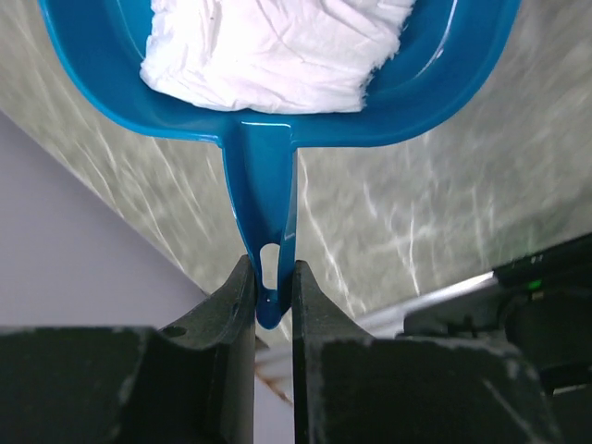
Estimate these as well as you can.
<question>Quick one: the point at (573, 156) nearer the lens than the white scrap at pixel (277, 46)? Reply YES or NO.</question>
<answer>NO</answer>
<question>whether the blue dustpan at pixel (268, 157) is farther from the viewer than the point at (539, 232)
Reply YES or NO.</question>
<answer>NO</answer>
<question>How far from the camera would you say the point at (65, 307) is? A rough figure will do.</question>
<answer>around 0.30 m</answer>
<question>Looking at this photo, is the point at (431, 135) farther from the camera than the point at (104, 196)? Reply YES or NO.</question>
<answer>NO</answer>
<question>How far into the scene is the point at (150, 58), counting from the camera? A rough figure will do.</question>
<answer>around 0.11 m</answer>
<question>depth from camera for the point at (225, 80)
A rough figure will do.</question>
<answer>around 0.10 m</answer>
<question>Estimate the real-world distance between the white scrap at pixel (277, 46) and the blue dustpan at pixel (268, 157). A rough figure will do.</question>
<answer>around 0.03 m</answer>
